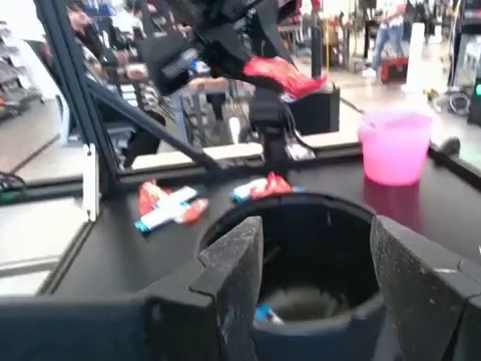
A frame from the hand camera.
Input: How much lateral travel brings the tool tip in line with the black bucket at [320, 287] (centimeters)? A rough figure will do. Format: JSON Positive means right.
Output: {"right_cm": 3}
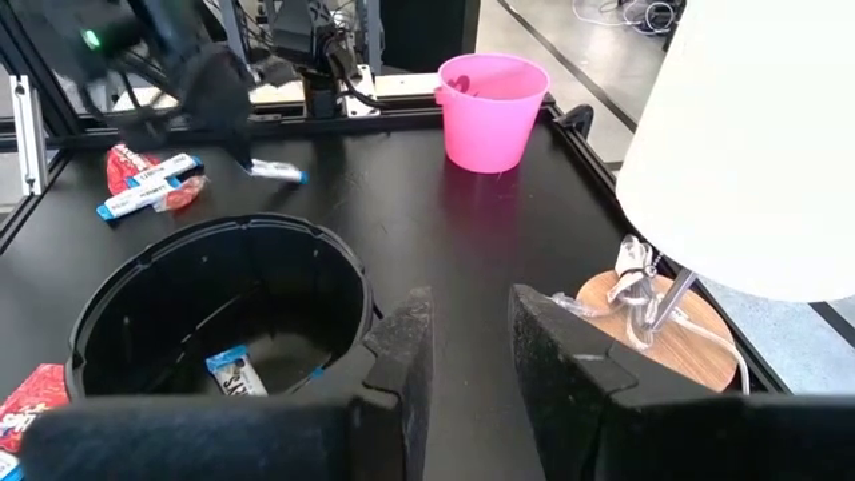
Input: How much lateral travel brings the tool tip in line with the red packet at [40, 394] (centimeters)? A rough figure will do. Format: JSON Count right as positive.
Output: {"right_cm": -33}
